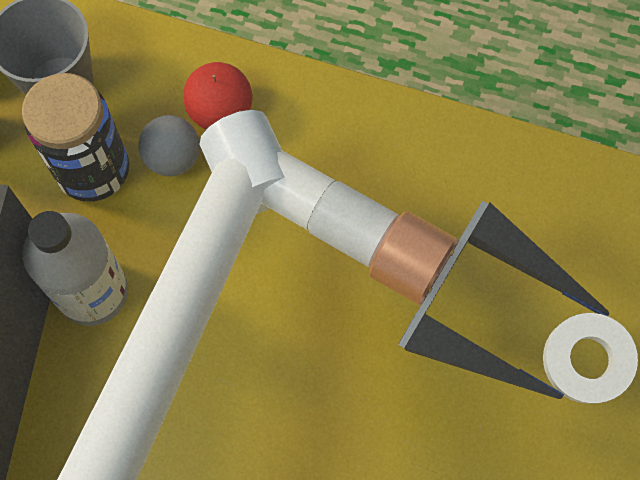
the jar at (75, 136) to the cup at (43, 41) straight line: 19 cm
the ball at (169, 145) to the spot at (267, 122) straight line: 13 cm
the spot at (631, 373) to the spot at (173, 366) straight line: 34 cm
the spot at (1, 380) to the spot at (65, 27) straight line: 34 cm
the spot at (170, 191) to the spot at (461, 250) straight line: 31 cm
the cup at (43, 41)-the spot at (1, 380) closer to camera: the spot at (1, 380)
the ball at (169, 145) camera range: 90 cm
